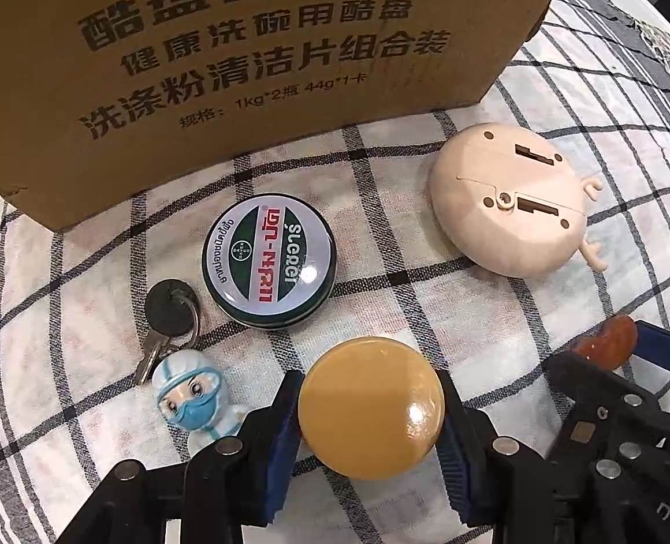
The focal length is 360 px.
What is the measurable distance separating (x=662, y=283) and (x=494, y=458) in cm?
19.1

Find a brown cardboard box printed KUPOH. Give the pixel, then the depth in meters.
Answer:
(232, 25), 0.080 meters

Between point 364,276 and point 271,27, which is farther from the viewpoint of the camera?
point 364,276

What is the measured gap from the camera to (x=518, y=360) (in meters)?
0.134

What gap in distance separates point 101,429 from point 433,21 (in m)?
0.202

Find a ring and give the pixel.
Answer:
(171,311)

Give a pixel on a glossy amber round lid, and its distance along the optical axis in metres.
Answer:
(372, 406), 0.087 metres

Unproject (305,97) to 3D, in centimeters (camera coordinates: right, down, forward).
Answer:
(-1.2, -6.7, 12.5)

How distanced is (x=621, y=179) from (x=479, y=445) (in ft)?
0.675

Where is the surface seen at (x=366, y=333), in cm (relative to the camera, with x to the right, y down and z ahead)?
(1.2, 2.3, 13.3)

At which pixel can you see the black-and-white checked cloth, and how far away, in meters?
[659,198], 0.170 meters

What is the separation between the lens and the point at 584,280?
14.6 cm

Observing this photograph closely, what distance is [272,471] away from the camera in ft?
0.237

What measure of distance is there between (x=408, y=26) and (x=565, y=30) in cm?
25.6

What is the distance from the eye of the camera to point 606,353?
12.7 centimetres

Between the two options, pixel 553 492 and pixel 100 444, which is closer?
pixel 553 492

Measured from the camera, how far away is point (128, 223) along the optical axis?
0.138 m

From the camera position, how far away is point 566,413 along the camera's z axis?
0.420 feet

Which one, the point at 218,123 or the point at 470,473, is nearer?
the point at 470,473

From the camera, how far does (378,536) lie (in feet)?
0.364

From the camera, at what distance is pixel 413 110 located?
6.20 inches
